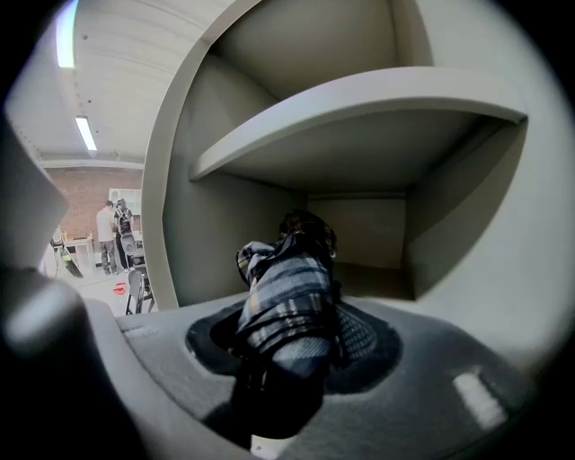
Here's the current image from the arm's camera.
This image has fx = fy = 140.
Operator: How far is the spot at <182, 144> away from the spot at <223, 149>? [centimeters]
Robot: Roughly 8.8cm in a straight line.
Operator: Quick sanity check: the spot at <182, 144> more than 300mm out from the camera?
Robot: no
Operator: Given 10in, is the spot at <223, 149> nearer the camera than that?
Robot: yes
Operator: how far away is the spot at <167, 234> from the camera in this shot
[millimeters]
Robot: Close to 124mm.
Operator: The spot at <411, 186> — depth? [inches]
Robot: Its depth is about 8.9in.
